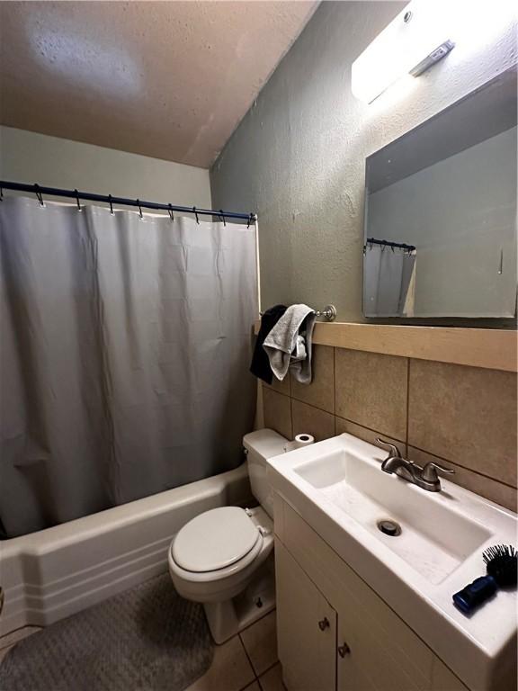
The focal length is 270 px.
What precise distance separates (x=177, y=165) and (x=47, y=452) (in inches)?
76.4

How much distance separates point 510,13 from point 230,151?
143cm

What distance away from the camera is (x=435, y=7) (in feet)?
2.23

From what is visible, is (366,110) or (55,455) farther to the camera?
(55,455)

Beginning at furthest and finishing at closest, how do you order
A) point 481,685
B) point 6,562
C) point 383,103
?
point 6,562 → point 383,103 → point 481,685

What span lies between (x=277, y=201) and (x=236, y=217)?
0.90 feet

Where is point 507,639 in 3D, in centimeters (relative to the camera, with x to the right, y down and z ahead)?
(35, 42, 38)

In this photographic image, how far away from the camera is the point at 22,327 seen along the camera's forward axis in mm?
1186

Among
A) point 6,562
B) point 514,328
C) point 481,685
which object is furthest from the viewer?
point 6,562

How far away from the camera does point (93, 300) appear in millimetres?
1285

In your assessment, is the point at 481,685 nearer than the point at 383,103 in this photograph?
Yes

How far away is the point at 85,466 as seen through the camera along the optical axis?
1.35m

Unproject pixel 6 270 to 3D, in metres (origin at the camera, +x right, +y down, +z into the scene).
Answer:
(-1.08, -0.32, 1.15)

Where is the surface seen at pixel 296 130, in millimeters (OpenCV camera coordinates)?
(164, -947, 1184)

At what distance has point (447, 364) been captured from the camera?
28.1 inches

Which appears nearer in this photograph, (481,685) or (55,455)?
(481,685)

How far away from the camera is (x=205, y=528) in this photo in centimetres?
115

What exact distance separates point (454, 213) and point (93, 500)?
191 centimetres

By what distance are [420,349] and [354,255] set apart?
0.43 metres

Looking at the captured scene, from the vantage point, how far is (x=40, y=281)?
3.88ft

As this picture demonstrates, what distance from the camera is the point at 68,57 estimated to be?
1.16m

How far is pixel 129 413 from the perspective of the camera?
1.39 m

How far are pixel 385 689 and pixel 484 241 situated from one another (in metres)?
0.99
